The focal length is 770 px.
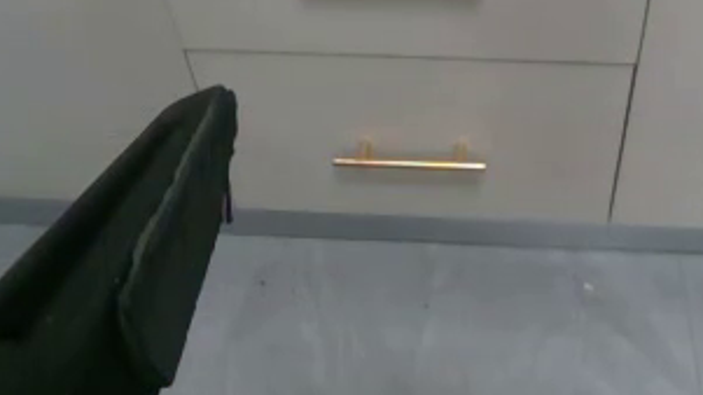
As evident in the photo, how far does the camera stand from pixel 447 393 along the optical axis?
2.671 ft

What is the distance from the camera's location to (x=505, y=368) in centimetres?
81.8

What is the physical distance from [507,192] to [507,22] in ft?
0.803

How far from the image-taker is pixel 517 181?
0.849 metres

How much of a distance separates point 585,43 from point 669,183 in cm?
22.7

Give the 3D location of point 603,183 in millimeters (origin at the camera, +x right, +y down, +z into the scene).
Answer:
(283, -16, 835)

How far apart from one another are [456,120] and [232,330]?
34.8 centimetres

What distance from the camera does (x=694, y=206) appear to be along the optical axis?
33.31 inches

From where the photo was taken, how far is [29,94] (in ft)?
2.815

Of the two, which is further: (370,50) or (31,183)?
(31,183)

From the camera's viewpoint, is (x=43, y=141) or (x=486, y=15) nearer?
(x=486, y=15)

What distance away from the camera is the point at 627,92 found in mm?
734

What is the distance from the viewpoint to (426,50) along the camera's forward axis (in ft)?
2.360

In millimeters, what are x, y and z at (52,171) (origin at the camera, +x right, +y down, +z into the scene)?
(-345, -34, 965)

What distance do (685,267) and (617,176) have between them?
14.0 cm

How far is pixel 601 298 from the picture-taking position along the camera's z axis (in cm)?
84.8

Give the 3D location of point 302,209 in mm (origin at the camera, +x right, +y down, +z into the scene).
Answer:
(-56, 12, 948)

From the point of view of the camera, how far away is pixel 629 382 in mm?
783

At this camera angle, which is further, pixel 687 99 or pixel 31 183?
pixel 31 183

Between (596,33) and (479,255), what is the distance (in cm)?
32.2

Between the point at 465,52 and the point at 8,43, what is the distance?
44.9 cm
